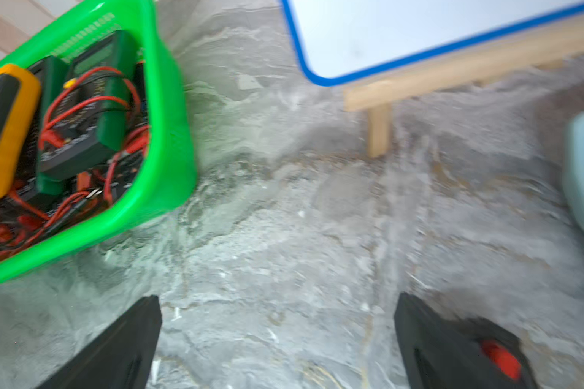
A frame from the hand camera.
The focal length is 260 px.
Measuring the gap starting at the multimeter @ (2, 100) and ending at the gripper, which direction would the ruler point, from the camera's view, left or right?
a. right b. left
a.
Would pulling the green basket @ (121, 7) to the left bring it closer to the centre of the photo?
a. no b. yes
a.
